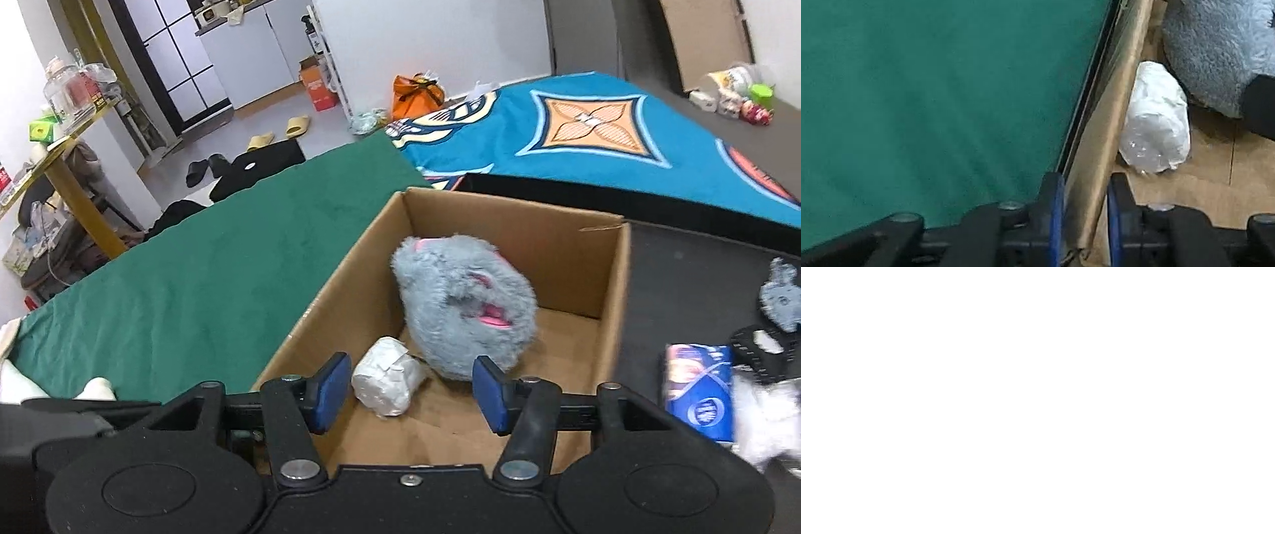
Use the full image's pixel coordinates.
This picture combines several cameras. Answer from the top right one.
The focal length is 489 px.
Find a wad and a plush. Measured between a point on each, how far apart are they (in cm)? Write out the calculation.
Wad: pixel (1156, 117), depth: about 20.1 cm
Plush: pixel (1248, 29), depth: about 19.9 cm
Offset across the image: about 5.4 cm
Depth offset = 20.1 - 19.9 = 0.2 cm
Total distance = sqrt(offset across the image^2 + depth offset^2) = sqrt(5.4^2 + 0.2^2) = 5.4 cm
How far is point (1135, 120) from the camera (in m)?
0.201
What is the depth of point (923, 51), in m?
0.259
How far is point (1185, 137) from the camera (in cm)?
20.9
